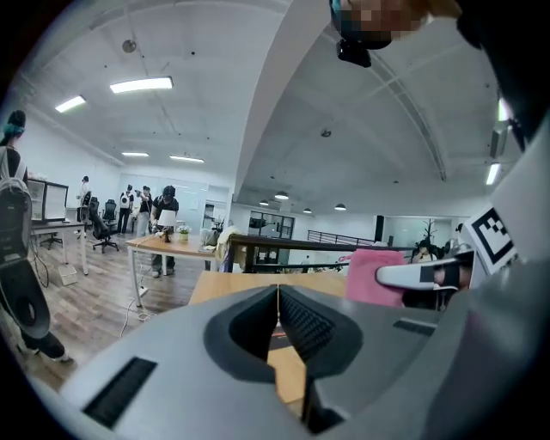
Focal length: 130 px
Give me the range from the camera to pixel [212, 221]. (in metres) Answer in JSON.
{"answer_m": 5.2}
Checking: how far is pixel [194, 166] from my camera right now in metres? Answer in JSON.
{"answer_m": 4.4}
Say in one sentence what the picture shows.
The picture shows a wide-angle view past a gripper's black jaws into a bright, open workspace with tables, chairs and several people.
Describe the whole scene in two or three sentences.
A dark-tipped gripper reaches over a wooden table in a large, bright room with white walls and ceiling lights. Something pink and soft-looking is on the right, beside a device with a black-and-white square marker. On the left, several people stand among desks and office chairs on a wood-look floor.
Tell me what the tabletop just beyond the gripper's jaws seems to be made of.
Light-coloured wood
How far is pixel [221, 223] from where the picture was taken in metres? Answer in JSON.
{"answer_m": 5.3}
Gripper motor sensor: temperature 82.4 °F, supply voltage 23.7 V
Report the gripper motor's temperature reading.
82.4 °F
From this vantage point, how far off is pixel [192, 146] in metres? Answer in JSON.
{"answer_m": 3.9}
